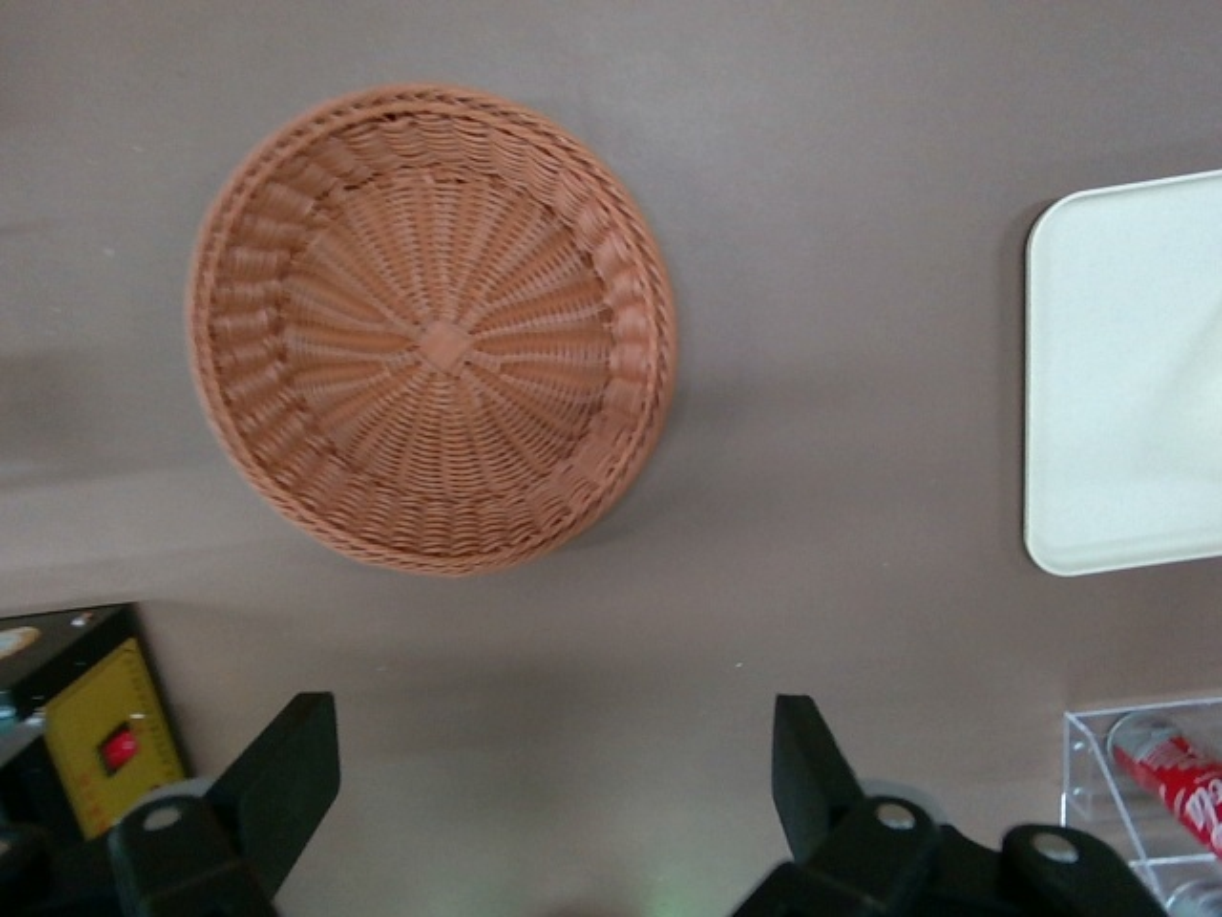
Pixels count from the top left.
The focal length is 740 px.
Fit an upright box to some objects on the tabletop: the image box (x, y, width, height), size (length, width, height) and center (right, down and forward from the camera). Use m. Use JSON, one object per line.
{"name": "round wicker basket", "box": [187, 84, 489, 491], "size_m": [0.282, 0.281, 0.057], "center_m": [-0.106, -0.073, 0.473]}

